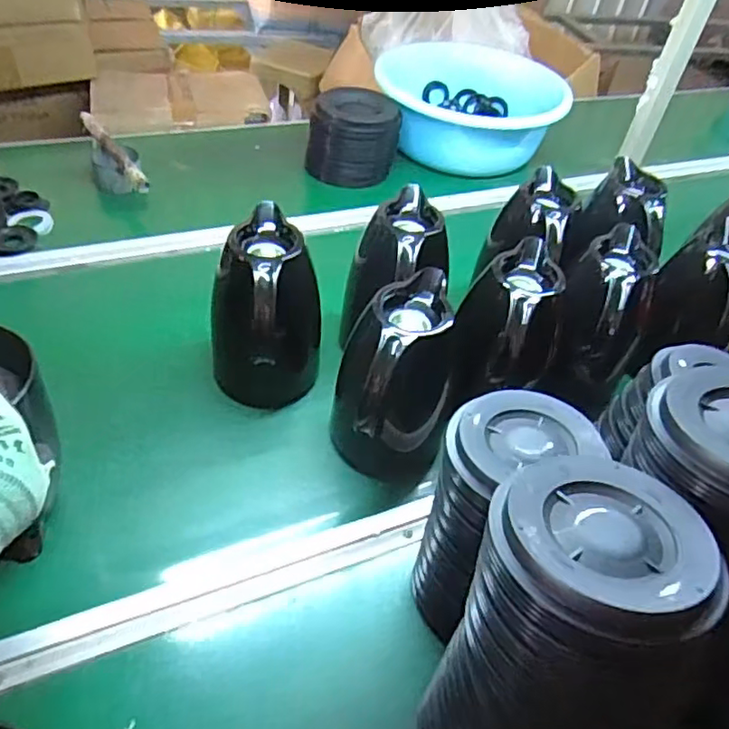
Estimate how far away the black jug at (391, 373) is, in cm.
64.4
